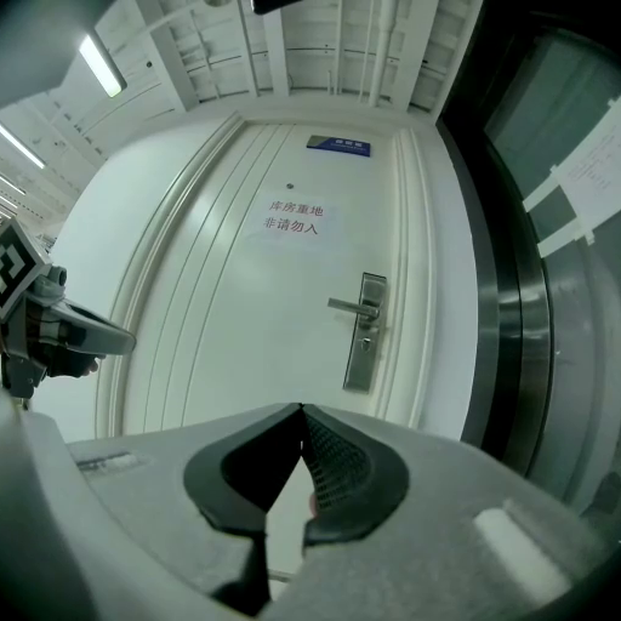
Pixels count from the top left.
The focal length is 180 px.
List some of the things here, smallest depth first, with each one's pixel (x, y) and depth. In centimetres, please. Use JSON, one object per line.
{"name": "white door", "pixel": [238, 317], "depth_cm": 51.2}
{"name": "white paper sheet", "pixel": [281, 220], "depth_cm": 57.7}

